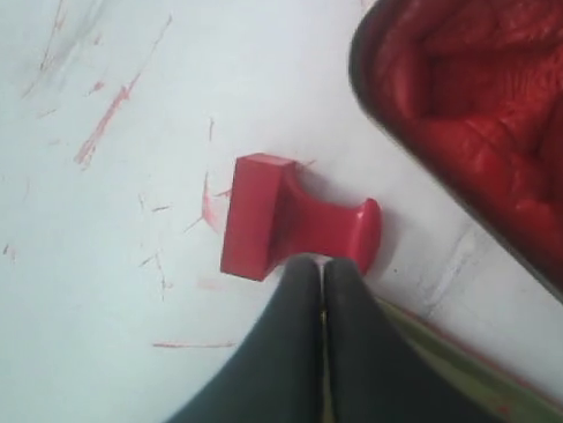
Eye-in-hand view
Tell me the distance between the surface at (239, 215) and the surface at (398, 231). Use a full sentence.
Between the surface at (239, 215) and the surface at (398, 231), the distance is 2.3 in.

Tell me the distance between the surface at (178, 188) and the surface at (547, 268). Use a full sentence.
Between the surface at (178, 188) and the surface at (547, 268), the distance is 5.6 in.

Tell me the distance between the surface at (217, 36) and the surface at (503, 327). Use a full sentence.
Between the surface at (217, 36) and the surface at (503, 327), the distance is 6.0 in.

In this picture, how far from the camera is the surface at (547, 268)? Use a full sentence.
From the lens, the surface at (547, 268) is about 6.9 in away.

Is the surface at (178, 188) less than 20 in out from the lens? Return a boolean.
True

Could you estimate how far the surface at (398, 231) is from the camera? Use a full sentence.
Judging by eye, the surface at (398, 231) is 8.1 in from the camera.

